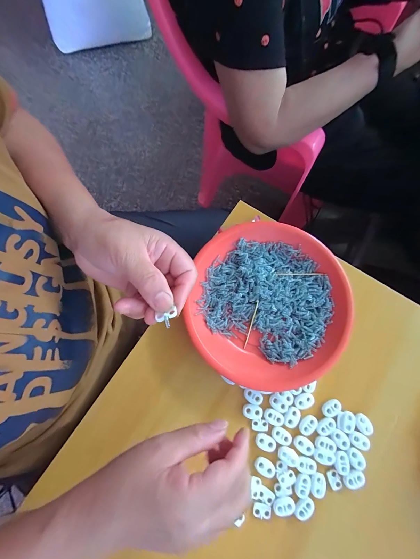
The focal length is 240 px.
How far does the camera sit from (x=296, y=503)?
25.2cm

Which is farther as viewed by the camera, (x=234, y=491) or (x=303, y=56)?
(x=303, y=56)

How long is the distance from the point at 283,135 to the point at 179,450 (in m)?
0.43

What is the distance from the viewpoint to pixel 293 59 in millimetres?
398

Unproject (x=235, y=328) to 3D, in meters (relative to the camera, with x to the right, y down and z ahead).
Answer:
(0.032, 0.060, 0.295)

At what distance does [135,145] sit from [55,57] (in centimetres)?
69.6

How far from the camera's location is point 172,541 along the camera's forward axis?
0.504ft

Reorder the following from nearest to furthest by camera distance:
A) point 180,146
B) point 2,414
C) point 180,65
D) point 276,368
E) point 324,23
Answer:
point 2,414
point 276,368
point 324,23
point 180,65
point 180,146

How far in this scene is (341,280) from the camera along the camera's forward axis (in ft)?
0.94

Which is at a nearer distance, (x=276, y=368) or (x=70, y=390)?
(x=70, y=390)

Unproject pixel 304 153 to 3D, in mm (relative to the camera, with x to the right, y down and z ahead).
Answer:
(168, -223, 431)

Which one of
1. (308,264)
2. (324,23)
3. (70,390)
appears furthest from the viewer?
(324,23)

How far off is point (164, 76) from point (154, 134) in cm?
29.8

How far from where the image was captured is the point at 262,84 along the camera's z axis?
0.33 m

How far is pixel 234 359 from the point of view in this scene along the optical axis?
0.27 m

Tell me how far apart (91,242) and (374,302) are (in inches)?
13.94

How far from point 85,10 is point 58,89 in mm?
348

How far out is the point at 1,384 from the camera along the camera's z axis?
16.5 cm

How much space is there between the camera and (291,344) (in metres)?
0.29

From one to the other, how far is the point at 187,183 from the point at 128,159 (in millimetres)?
277

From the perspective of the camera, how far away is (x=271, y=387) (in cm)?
26.1

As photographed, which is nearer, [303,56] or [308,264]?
[308,264]

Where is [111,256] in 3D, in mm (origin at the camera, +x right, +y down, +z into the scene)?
(-78, -18, 193)
